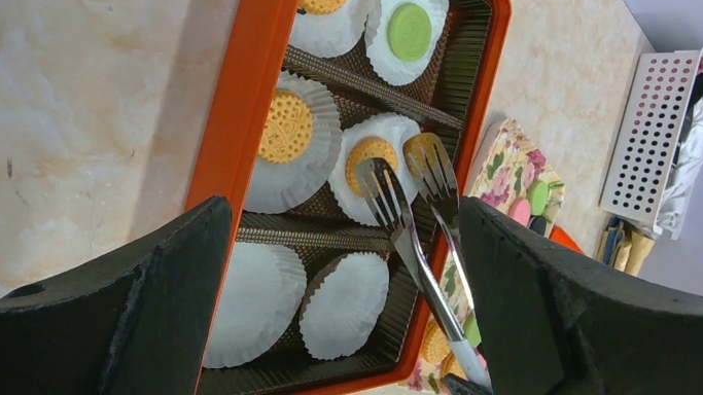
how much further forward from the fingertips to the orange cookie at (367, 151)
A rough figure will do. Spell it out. Thirteen centimetres
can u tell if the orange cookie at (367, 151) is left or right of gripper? Right
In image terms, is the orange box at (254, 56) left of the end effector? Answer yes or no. Yes
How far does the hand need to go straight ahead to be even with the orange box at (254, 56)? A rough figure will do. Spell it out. Eleven centimetres
